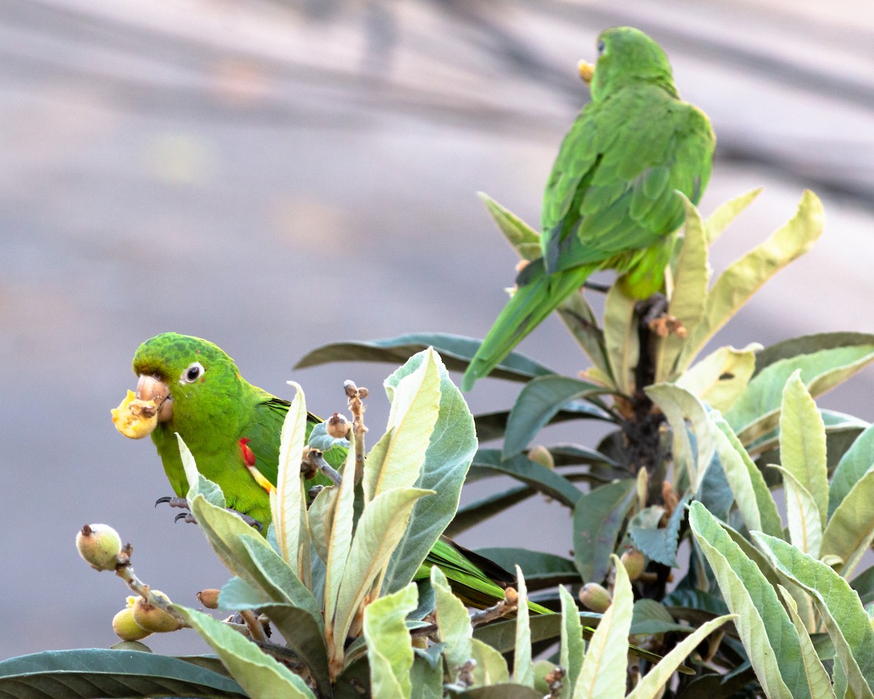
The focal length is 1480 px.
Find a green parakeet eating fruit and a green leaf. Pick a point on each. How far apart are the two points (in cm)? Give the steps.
Green parakeet eating fruit: pixel (249, 445), depth: about 88.1 cm
Green leaf: pixel (419, 344), depth: about 92.3 cm
Offset in the image plane: about 11.7 cm
Depth offset = 92.3 - 88.1 = 4.2 cm
Straight-line distance = sqrt(offset in the image plane^2 + depth offset^2) = sqrt(11.7^2 + 4.2^2) = 12.4 cm
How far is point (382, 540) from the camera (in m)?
0.607
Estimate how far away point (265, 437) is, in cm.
88.3
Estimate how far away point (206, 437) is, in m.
0.866
